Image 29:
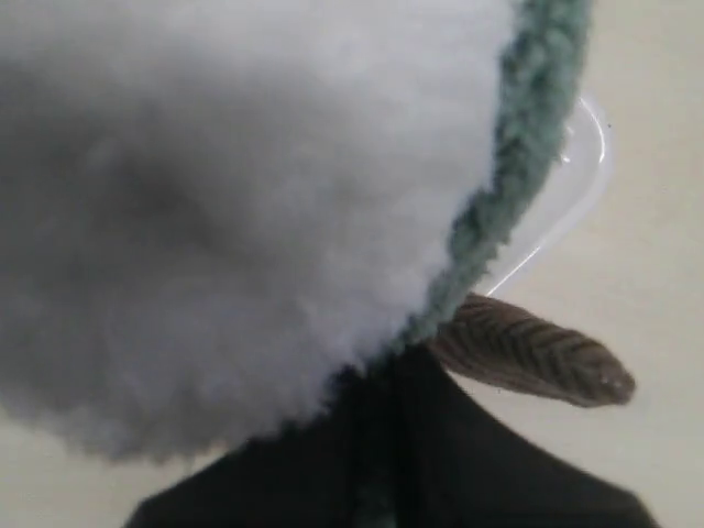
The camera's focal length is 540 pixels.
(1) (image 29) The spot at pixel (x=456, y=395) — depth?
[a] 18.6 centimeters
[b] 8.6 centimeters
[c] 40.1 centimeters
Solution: b
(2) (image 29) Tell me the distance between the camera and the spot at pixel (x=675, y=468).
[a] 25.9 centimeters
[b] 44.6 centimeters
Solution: a
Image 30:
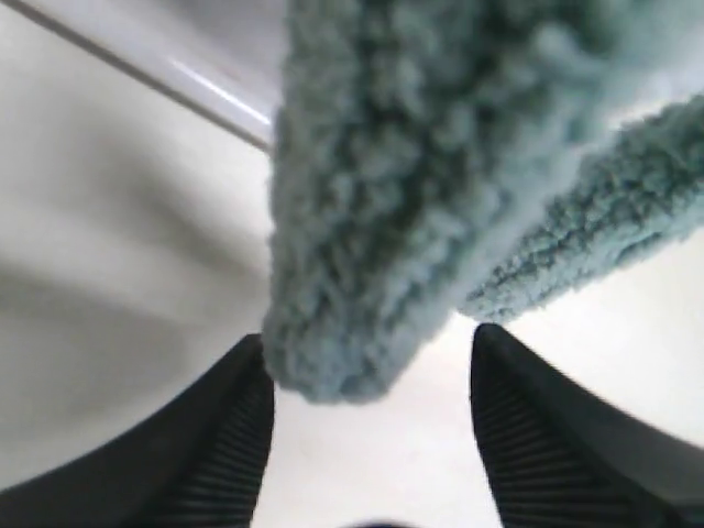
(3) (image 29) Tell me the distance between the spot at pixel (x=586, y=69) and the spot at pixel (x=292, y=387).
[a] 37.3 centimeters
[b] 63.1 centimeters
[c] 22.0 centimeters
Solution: c
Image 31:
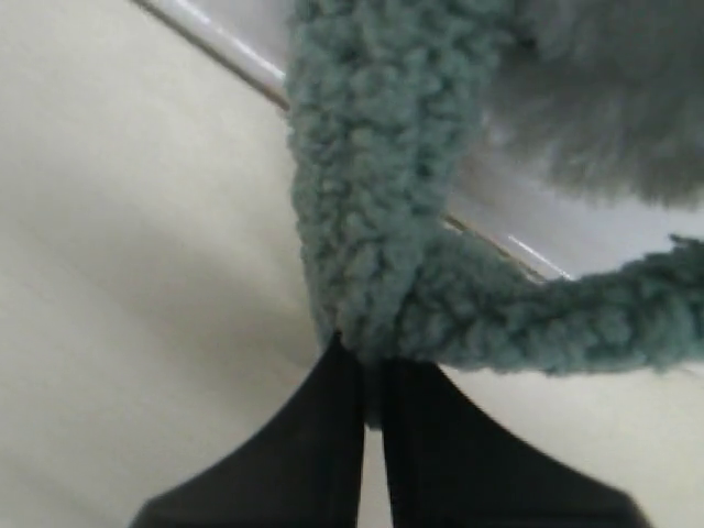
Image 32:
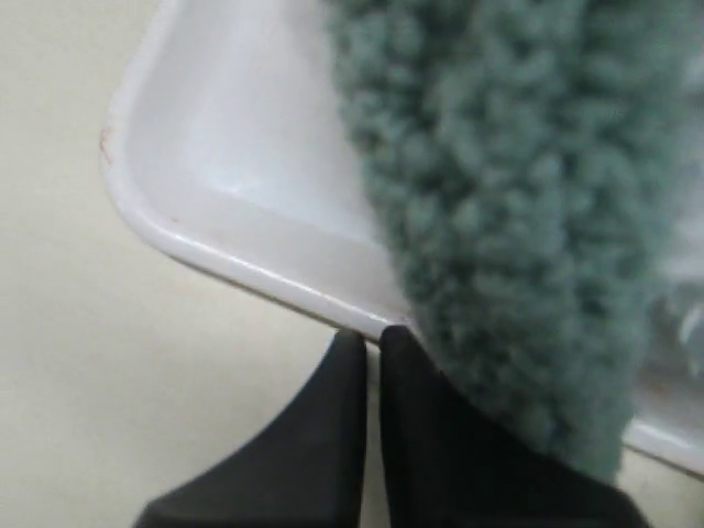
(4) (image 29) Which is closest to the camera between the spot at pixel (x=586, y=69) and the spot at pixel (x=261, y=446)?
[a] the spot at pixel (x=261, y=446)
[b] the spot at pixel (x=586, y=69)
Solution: a
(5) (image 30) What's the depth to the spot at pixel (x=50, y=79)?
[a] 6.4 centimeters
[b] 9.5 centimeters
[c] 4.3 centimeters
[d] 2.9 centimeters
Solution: b
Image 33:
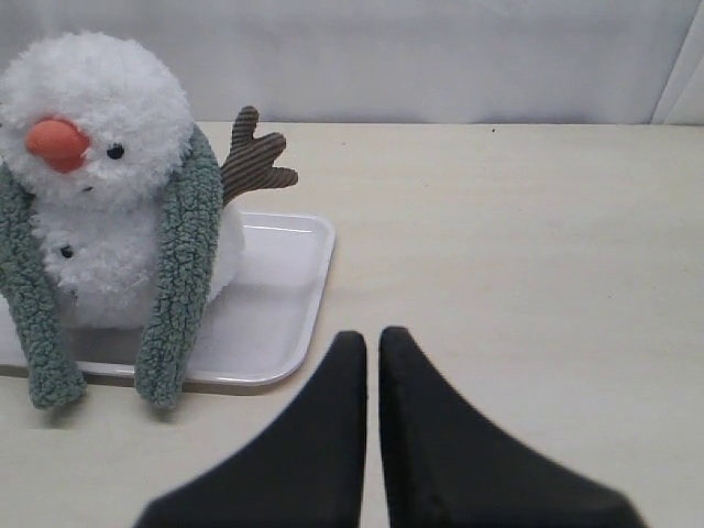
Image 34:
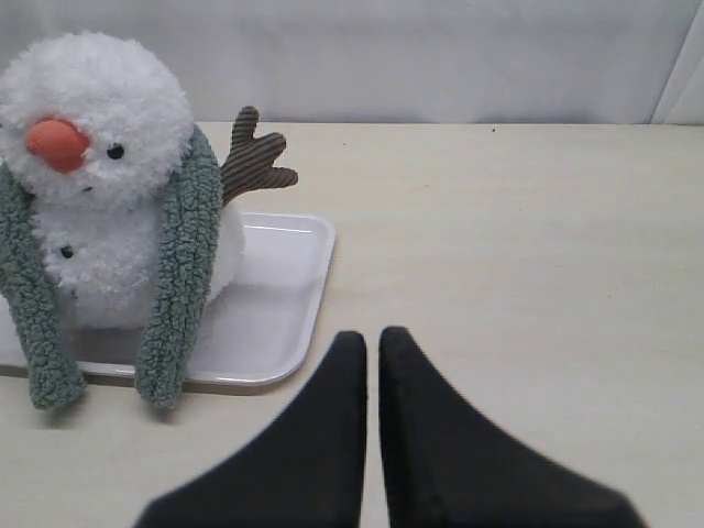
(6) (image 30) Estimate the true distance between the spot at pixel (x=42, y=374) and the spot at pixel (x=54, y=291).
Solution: 1.7 centimeters.
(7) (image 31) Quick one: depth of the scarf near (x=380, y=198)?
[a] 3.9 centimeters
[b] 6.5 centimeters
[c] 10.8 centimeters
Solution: c
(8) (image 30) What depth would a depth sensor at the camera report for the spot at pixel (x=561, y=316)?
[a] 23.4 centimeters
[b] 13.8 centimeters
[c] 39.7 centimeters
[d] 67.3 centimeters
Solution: a
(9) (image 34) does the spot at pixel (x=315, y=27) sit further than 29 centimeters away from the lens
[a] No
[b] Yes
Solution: b
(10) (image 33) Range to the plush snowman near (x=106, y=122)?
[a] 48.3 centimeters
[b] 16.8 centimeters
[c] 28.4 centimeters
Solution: c
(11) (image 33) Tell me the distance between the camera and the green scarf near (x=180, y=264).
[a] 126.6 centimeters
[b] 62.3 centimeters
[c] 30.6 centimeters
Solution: c
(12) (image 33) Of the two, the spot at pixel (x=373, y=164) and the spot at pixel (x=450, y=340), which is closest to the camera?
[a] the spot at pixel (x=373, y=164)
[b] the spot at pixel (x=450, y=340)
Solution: b
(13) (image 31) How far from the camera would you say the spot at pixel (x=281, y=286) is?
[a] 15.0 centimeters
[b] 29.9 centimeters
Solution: a
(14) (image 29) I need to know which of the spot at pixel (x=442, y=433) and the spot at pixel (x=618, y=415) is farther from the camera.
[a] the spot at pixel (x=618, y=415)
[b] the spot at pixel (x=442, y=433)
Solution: a
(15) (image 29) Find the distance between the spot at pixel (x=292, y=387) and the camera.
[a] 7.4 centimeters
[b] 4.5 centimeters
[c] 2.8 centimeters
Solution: a
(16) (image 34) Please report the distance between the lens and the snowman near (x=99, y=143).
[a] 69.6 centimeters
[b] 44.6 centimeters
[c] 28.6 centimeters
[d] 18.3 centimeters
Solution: c
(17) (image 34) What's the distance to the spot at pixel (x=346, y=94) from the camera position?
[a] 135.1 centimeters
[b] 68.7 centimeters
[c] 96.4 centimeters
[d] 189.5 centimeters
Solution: b
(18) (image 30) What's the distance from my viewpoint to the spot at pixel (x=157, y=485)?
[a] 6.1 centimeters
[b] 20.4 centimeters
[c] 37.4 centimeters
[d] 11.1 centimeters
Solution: a
